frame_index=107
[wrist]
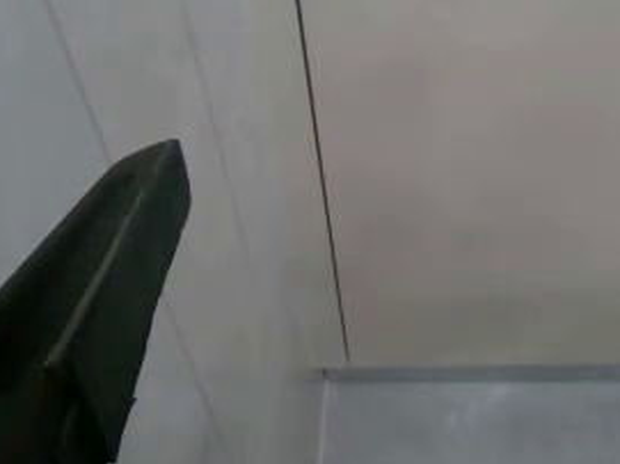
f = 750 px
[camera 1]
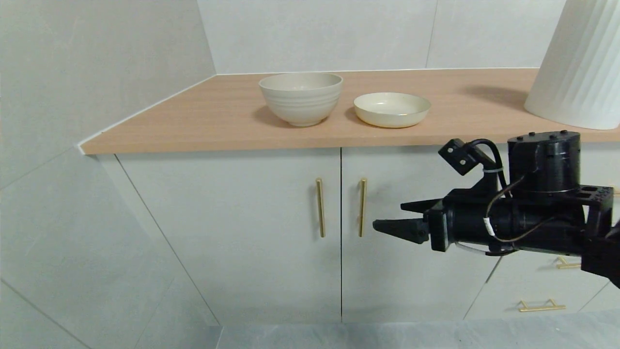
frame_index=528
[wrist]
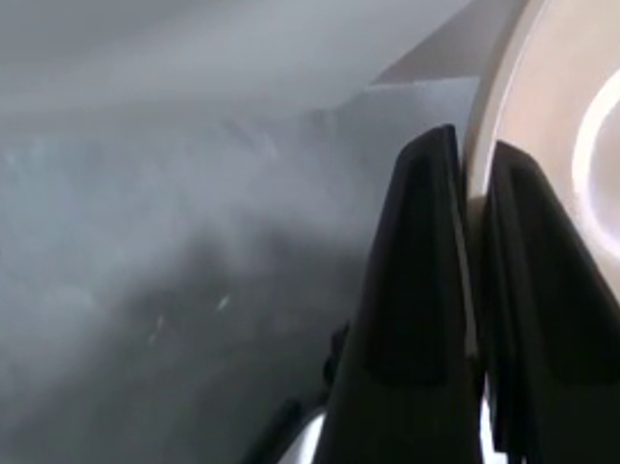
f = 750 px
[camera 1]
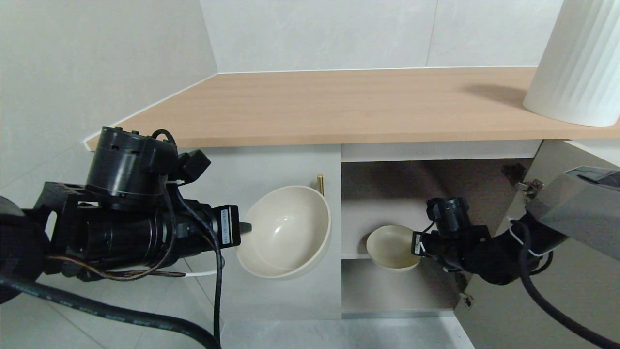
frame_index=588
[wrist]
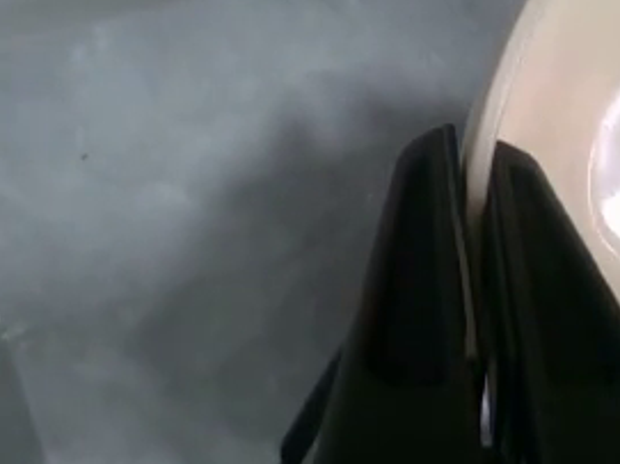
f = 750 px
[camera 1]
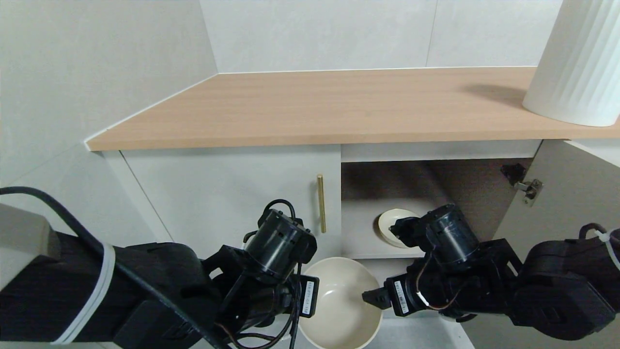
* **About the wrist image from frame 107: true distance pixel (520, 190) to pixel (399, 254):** 11.6 centimetres
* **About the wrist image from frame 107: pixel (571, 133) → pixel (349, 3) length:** 18.2 centimetres
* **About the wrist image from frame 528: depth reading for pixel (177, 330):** 75.2 centimetres
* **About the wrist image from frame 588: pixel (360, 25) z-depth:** 63.6 centimetres
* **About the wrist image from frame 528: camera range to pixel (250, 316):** 77.0 centimetres
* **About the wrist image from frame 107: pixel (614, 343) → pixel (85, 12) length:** 59.4 centimetres
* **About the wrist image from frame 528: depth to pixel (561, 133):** 14.9 centimetres
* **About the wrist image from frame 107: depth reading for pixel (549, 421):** 75.1 centimetres
